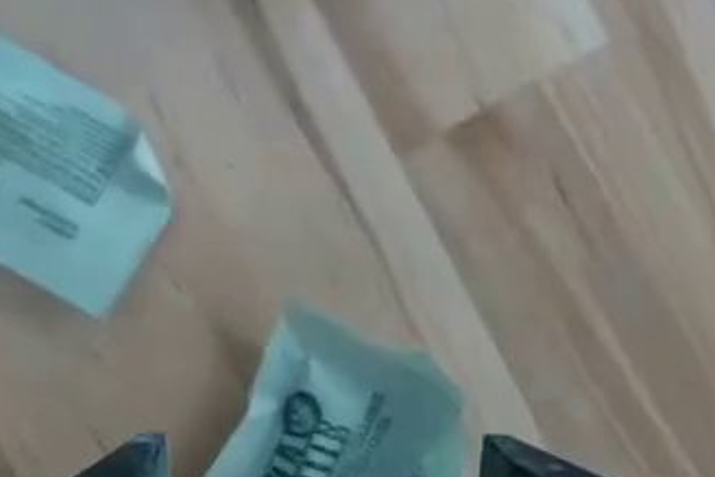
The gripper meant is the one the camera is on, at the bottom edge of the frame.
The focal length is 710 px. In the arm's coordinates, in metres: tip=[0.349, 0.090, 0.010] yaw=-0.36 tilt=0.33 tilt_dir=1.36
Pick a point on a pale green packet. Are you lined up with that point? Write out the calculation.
Pale green packet: at (349, 414)
Going straight down, the gripper lands at: (329, 439)
Gap right in the image: about 0.004 m
Gap up in the image: about 0.005 m
Image right, in the arm's axes = (cos(yaw), sin(yaw)) = (cos(-0.36), sin(-0.36)) = (0.936, -0.352)
Image up, in the arm's axes = (-sin(yaw), cos(yaw)) = (0.352, 0.936)
Move = gap right * image right + gap up * image up = 0.004 * (0.936, -0.352) + 0.005 * (0.352, 0.936) = (0.006, 0.003) m
New position = tip + move = (0.349, 0.090) + (0.006, 0.003) = (0.355, 0.093) m
Distance to move = sqrt(0.006^2 + 0.003^2) = 0.007 m
Lined up (within 0.02 m)? 0.007 < 0.02, so yes
